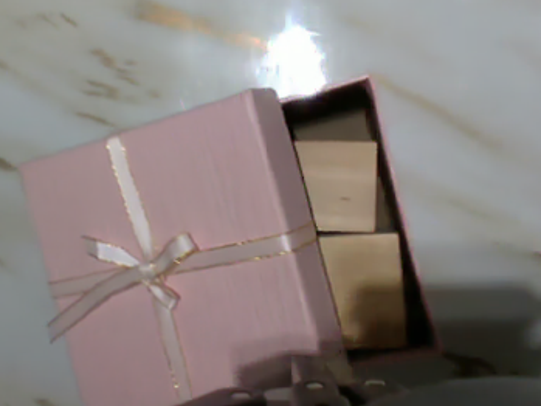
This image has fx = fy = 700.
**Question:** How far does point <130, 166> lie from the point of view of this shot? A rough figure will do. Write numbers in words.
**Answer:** Three hundred fifty-seven millimetres.

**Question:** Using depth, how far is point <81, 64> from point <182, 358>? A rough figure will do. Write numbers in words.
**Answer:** Two hundred two millimetres.

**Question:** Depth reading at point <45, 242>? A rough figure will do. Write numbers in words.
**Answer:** Three hundred eighty-four millimetres.

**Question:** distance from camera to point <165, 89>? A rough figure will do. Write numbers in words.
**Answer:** Four hundred thirty-eight millimetres.

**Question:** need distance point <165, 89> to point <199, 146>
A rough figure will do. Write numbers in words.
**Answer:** One hundred eleven millimetres.

